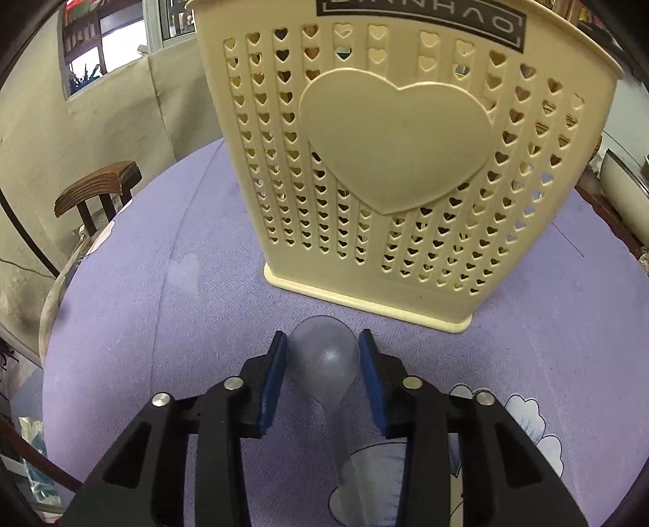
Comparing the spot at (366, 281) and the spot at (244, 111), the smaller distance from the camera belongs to the spot at (244, 111).
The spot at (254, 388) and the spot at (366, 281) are 2.9 in apart.
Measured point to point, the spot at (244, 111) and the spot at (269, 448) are 5.6 in apart.
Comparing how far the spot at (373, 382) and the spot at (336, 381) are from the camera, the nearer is the spot at (373, 382).
